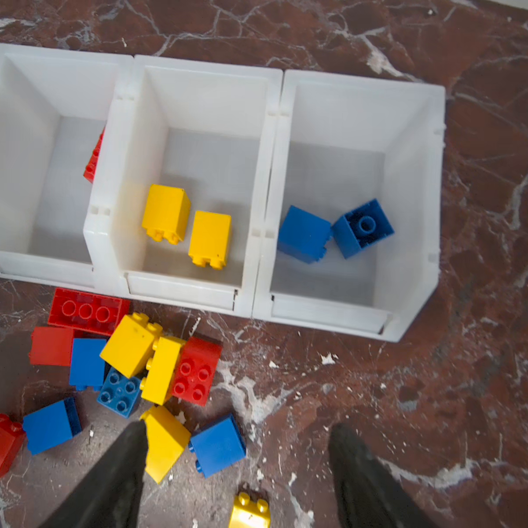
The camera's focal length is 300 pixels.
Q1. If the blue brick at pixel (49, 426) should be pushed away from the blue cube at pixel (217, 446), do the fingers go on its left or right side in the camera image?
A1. Right.

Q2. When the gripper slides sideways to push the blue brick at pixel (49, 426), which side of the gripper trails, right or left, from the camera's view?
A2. Right.

